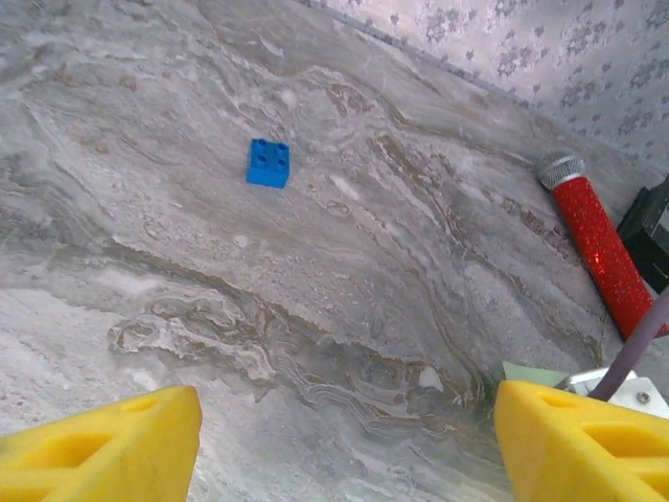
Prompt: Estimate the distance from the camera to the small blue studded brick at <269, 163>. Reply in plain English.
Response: The camera depth at the small blue studded brick at <269, 163> is 33 cm.

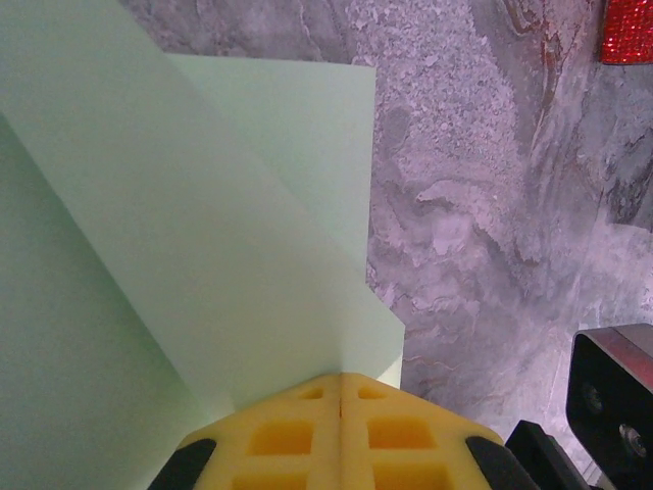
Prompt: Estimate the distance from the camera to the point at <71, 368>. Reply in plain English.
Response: The camera depth at the point at <71, 368> is 7 cm.

